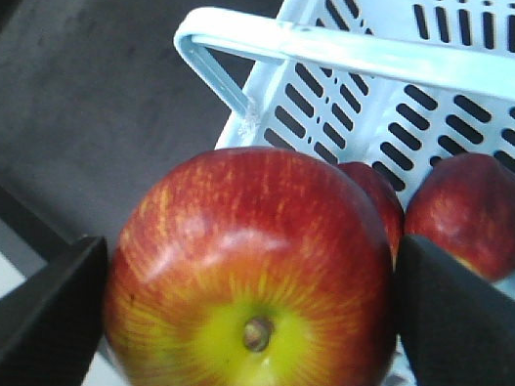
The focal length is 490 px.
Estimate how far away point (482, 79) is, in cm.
13.5
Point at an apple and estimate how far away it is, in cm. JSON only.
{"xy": [249, 285], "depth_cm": 9.4}
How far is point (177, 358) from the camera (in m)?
0.07
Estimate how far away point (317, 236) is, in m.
0.10
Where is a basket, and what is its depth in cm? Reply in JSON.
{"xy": [410, 51], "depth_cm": 14.7}
